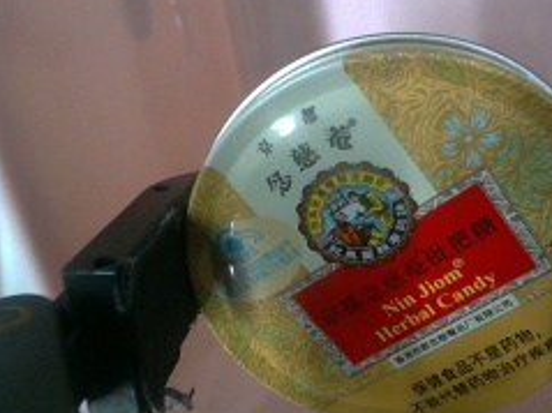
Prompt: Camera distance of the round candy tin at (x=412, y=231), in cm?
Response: 7.7cm

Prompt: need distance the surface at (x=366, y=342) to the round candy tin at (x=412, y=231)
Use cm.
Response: 2.2cm

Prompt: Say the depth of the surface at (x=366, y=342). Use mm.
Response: 86mm

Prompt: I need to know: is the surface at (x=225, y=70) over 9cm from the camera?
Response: yes

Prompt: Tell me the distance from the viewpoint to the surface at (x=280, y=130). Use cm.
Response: 7.5cm

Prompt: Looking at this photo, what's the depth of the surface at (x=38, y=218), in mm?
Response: 253mm

